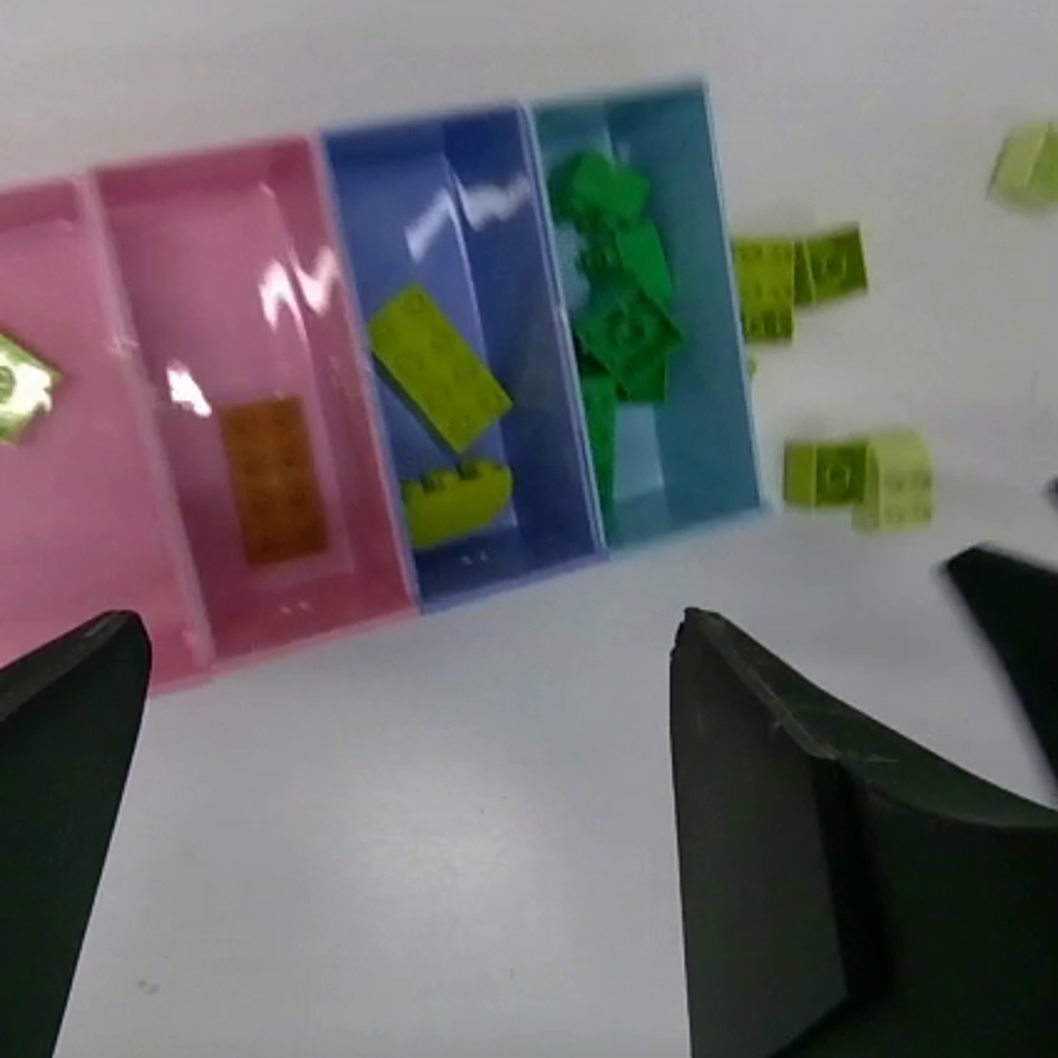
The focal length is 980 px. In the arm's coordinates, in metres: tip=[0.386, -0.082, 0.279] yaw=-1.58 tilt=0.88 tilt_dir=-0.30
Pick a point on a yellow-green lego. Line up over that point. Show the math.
Yellow-green lego: pixel (419, 347)
Where the gripper would land: (190, 539)
Gap right in the picture: about 0.085 m
Gap up in the picture: about 0.076 m
Picture right, in the arm's axes = (cos(yaw), sin(yaw)) = (cos(-1.58), sin(-1.58)) = (-0.009, -1.000)
Picture up, in the arm's axes = (-sin(yaw), cos(yaw)) = (1.000, -0.009)
Move = gap right * picture right + gap up * picture up = 0.085 * (-0.009, -1.000) + 0.076 * (1.000, -0.009) = (0.075, -0.086) m
Goal = tip + move = (0.386, -0.082) + (0.075, -0.086) = (0.461, -0.168) m
Distance to move = sqrt(0.075^2 + (-0.086)^2) = 0.114 m
Already lined up (within 0.02 m)? 0.114 >= 0.02, so no
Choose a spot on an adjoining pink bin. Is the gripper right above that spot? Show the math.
Adjoining pink bin: pixel (225, 245)
Where the gripper would land: (190, 539)
Gap right in the picture: about 0.012 m
Gap up in the picture: about 0.113 m
Picture right, in the arm's axes = (cos(yaw), sin(yaw)) = (cos(-1.58), sin(-1.58)) = (-0.009, -1.000)
Picture up, in the arm's axes = (-sin(yaw), cos(yaw)) = (1.000, -0.009)
Move = gap right * picture right + gap up * picture up = 0.012 * (-0.009, -1.000) + 0.113 * (1.000, -0.009) = (0.113, -0.013) m
Goal = tip + move = (0.386, -0.082) + (0.113, -0.013) = (0.499, -0.095) m
Distance to move = sqrt(0.113^2 + (-0.013)^2) = 0.114 m
Lined up (within 0.02 m)? 0.114 >= 0.02, so no
